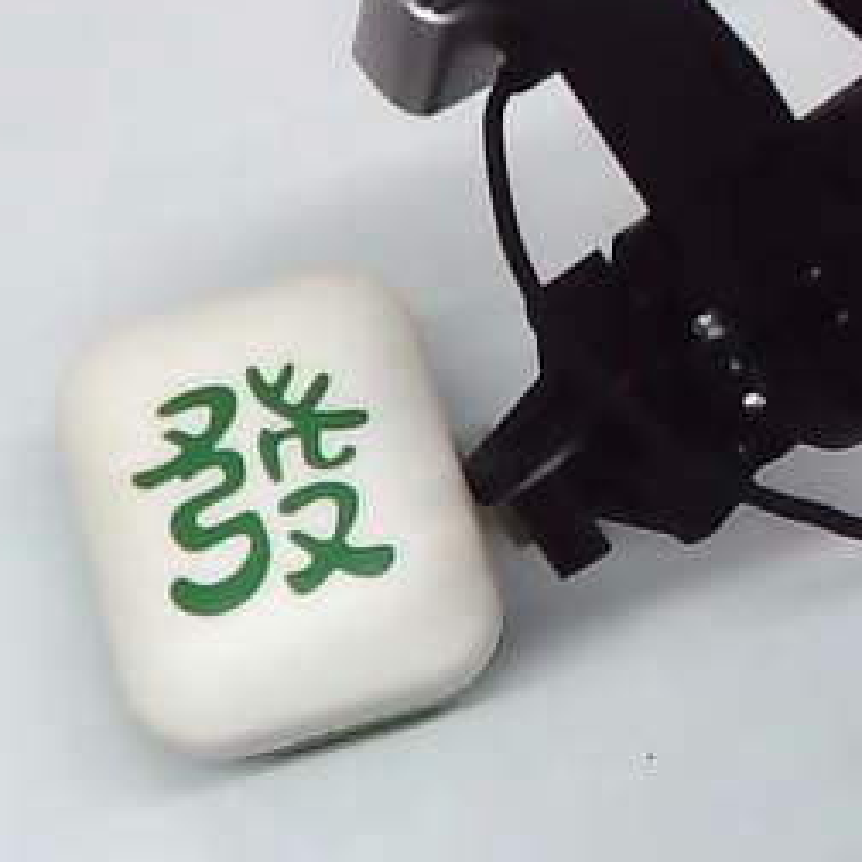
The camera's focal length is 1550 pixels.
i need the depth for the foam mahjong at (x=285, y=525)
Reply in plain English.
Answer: The distance between the camera and the foam mahjong at (x=285, y=525) comes out to 0.338m.
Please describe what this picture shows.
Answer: The picture shows a white, rounded block bearing a green Chinese character on a pale surface, with a black mechanical device beside it.
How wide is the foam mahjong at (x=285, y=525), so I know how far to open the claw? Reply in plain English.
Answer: The width across the foam mahjong at (x=285, y=525) works out to 0.084m.
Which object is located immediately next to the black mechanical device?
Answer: The white rounded block
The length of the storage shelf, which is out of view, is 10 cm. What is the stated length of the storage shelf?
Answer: The stated length of the storage shelf is 10 cm.
